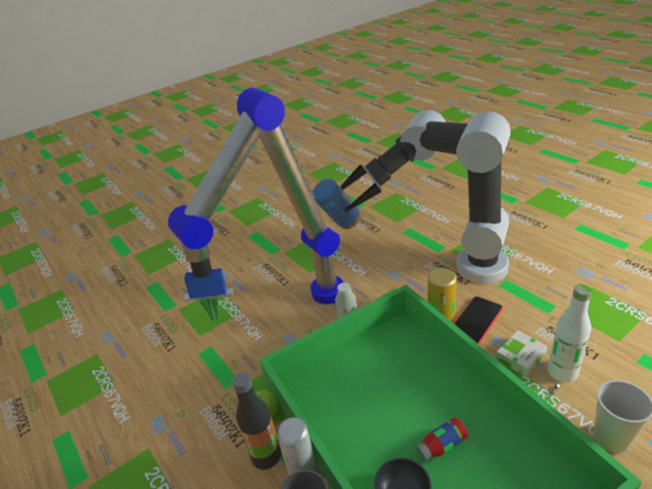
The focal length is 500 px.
Query: How far back from the lens is the box at [521, 353] in cm?
Result: 108.6
Query: How far away from the viewer does the bottle at [442, 439] sit in cm?
Result: 92.6
Query: So which is further, the jar at [336, 204] or the can at [442, 291]?
Result: jar
Query: Estimate how far the box at [521, 353] lies from the jar at [336, 204] in the physical scene. Answer in cm.
Result: 59.8
Query: How far off is the spot at [170, 117] from the spot at [163, 237] in cm?
Result: 112.0
Query: How far off is the spot at [257, 420] from whoever took this picture in cm?
Result: 88.5
Query: How far is the spot at [2, 482] from me, looking through this camera in cm?
Result: 100.9
Query: How far is the spot at [162, 402] from where the picture was taken in cm?
Result: 112.3
